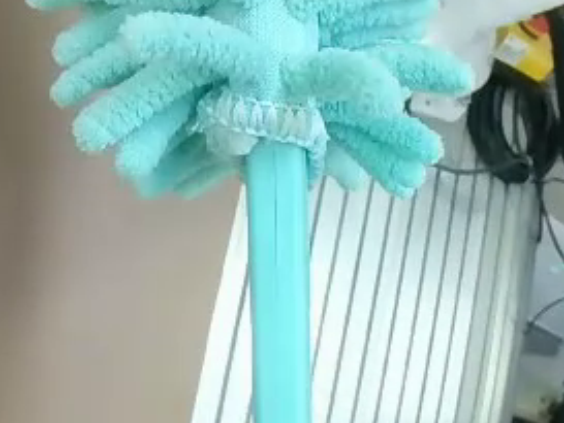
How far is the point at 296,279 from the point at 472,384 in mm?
739

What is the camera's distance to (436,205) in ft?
2.596

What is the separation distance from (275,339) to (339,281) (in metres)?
0.588

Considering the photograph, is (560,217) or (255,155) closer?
(255,155)

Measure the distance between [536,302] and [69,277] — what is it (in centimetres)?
62.7

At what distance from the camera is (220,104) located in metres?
0.115

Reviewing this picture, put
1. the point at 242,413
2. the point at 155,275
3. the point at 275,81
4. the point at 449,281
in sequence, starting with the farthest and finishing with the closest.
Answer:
the point at 449,281 → the point at 242,413 → the point at 155,275 → the point at 275,81

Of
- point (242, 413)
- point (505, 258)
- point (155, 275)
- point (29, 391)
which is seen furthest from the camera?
point (505, 258)

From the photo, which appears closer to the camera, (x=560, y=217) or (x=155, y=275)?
(x=155, y=275)

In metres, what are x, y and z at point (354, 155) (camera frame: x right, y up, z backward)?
(0.013, 0.010, -0.137)

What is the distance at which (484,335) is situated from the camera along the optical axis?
0.825 meters

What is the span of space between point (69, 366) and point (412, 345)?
1.448 ft

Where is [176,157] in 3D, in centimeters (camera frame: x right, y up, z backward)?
(-1.7, 0.9, -12.4)

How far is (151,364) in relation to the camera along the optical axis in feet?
1.387

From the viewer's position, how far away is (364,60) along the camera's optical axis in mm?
115

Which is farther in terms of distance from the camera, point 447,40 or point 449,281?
point 449,281

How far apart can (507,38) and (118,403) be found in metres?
0.587

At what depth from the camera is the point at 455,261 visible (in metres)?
0.803

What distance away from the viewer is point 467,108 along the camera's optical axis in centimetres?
82.1

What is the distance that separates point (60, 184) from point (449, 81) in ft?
1.013

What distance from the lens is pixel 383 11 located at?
0.418 ft

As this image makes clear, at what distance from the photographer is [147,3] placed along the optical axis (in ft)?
0.377

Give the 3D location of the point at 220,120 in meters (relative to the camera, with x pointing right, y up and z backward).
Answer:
(-0.009, 0.014, -0.114)
